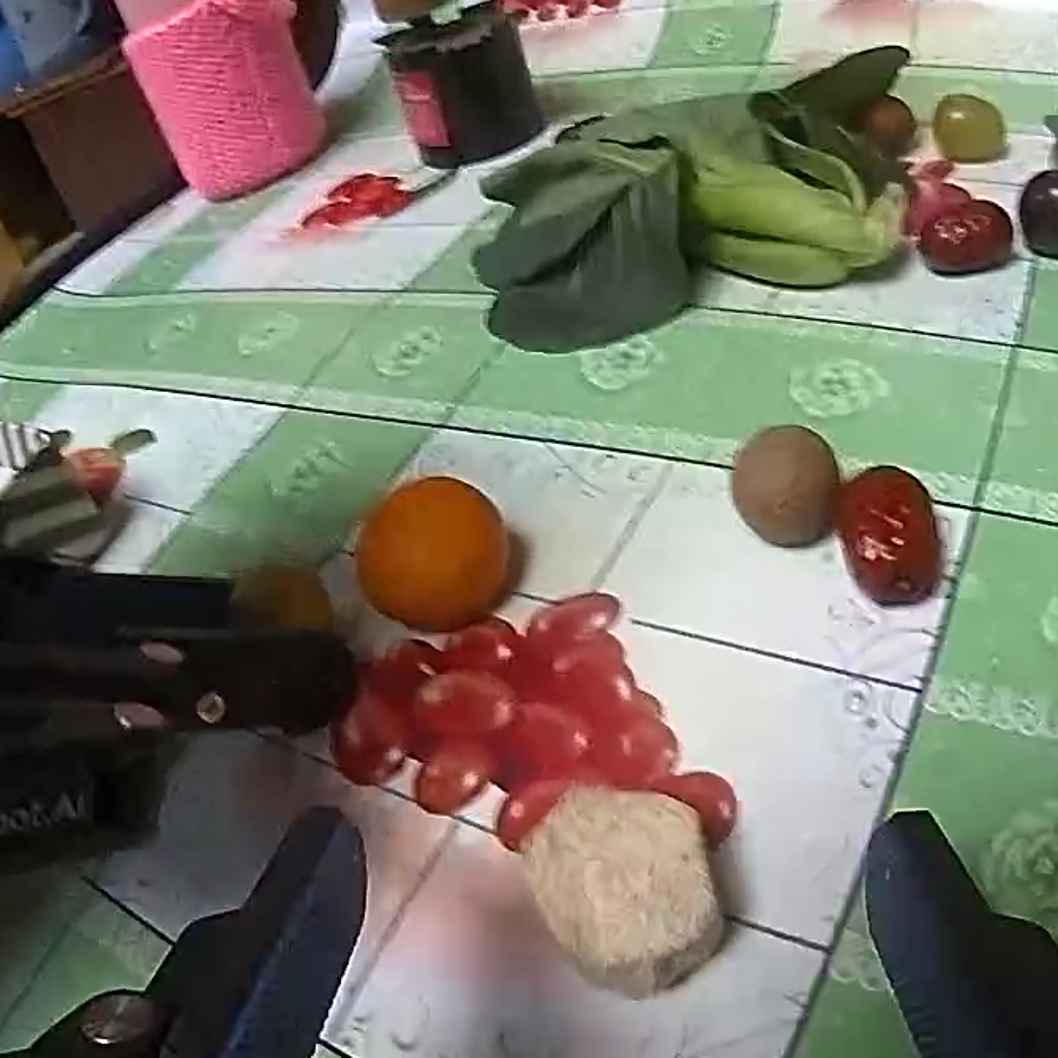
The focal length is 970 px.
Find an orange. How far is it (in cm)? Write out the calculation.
Pixel: (430, 553)
Endpoints: (378, 500), (491, 613)
Apparent size = √((491 − 378)² + (613 − 500)²) = 160 px
Physical size ≈ 3.2 cm
Depth = focal length × physical size / apparent size = 970 × 3.2 / 160 = 19.4 cm
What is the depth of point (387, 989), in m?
0.145
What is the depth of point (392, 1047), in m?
0.138
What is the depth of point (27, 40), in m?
1.217
